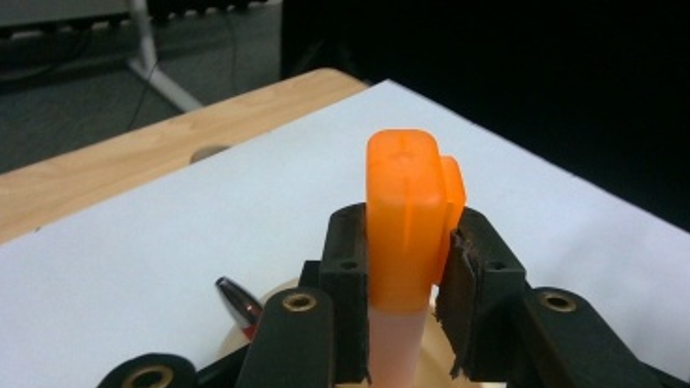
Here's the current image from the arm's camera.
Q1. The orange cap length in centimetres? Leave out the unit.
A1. 4.6

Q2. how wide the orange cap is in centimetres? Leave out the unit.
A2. 2.0

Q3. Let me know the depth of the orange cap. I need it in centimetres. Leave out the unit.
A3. 9.1

